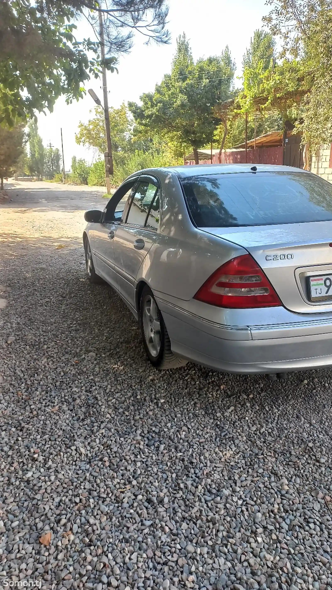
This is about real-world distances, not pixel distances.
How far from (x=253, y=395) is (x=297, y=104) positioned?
1567 cm

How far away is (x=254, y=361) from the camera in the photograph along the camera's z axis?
2641mm

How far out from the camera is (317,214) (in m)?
3.23

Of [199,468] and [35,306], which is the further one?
[35,306]

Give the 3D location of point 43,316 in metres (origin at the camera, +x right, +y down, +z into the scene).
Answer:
(-1.36, 0.24, 5.03)

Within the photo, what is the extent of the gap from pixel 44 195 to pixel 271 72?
17.6 metres

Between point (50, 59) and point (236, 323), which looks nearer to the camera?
point (236, 323)

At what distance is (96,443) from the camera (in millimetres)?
2691

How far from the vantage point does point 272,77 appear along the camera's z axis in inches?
630

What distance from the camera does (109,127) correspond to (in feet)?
83.5

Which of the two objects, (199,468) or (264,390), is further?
(264,390)

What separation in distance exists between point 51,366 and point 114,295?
7.16 feet

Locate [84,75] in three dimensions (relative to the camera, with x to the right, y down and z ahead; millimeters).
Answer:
(-1301, -3487, 7223)

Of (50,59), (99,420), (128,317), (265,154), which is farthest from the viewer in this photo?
(265,154)

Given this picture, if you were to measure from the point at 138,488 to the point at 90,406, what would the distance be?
894 mm

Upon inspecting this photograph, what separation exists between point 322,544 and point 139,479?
0.93m

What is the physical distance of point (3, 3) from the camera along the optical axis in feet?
20.6

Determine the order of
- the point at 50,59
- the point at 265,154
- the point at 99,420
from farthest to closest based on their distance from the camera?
1. the point at 265,154
2. the point at 50,59
3. the point at 99,420

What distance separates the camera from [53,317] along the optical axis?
497cm

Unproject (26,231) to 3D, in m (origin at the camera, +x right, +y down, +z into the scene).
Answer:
(-3.90, -1.79, 12.72)

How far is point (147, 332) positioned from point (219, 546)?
197cm

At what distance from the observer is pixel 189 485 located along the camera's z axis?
7.65ft

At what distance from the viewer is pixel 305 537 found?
6.53ft
